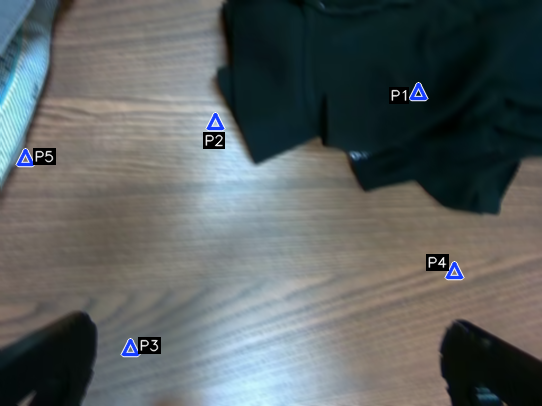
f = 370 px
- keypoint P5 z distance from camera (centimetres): 28.3
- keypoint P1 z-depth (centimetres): 35.2
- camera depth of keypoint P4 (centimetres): 37.3
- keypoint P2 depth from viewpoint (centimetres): 31.3
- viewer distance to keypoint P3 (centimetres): 30.8
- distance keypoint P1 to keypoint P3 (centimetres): 35.0
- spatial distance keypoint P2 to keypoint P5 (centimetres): 15.0
